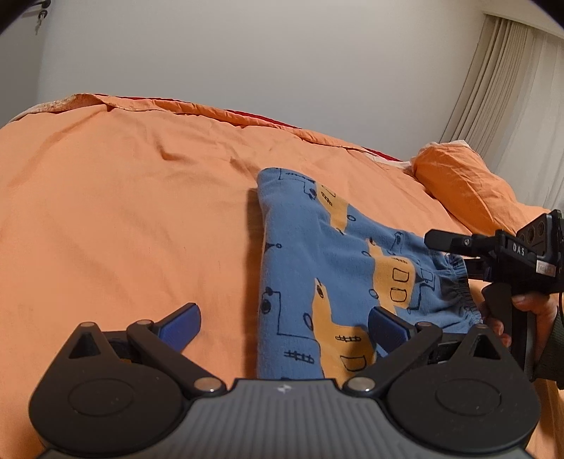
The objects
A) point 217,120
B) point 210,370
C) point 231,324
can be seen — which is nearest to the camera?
point 210,370

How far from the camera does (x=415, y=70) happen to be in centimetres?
152.1

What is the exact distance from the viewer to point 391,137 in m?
1.880

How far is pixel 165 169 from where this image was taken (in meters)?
0.262

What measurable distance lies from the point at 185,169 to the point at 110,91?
4.307 ft

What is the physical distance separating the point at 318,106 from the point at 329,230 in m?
1.572

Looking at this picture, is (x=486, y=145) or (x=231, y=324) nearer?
(x=231, y=324)

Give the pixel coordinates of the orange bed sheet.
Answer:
[123, 219]

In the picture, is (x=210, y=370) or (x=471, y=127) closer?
(x=210, y=370)

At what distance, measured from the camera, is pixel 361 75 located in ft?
4.711

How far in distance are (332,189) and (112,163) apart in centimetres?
30.3

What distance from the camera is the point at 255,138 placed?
17.66 inches

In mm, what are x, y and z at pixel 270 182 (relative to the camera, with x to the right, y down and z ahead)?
(-12, -57, 235)

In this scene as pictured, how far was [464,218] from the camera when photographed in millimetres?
501

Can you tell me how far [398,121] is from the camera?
5.938 ft

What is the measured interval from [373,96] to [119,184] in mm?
1864

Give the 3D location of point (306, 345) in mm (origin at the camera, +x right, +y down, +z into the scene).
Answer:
(11, 51, 125)

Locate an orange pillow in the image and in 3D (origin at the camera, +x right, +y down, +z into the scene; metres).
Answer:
(465, 184), at (0.432, -0.143, 0.504)

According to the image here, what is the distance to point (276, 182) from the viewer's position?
0.232 m
